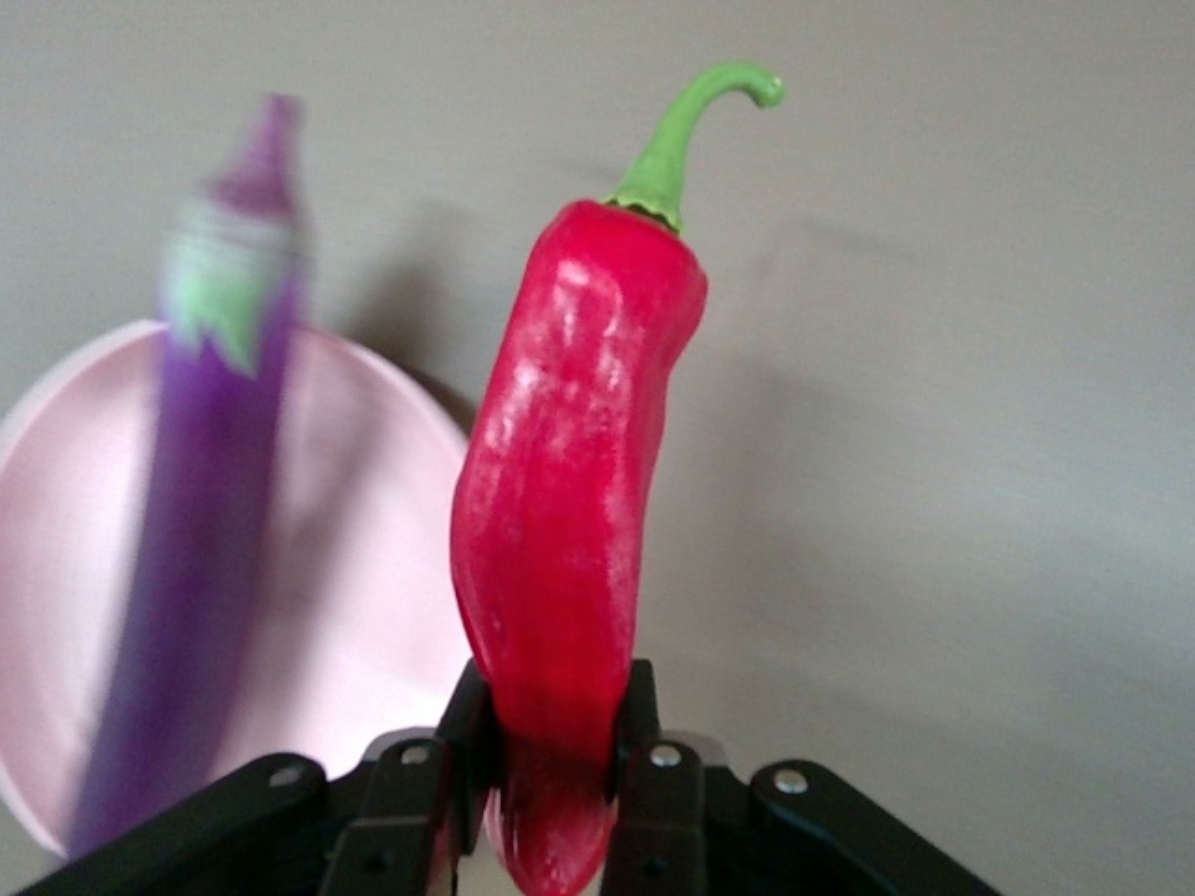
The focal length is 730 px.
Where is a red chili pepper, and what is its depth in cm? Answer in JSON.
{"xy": [549, 504], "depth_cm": 10.9}
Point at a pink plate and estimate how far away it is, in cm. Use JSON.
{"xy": [359, 654], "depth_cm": 23.2}
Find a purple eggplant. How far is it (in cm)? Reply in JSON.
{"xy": [234, 271], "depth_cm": 17.9}
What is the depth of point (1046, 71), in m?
0.209
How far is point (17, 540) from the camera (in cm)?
24.6
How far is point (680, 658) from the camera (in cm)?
22.7
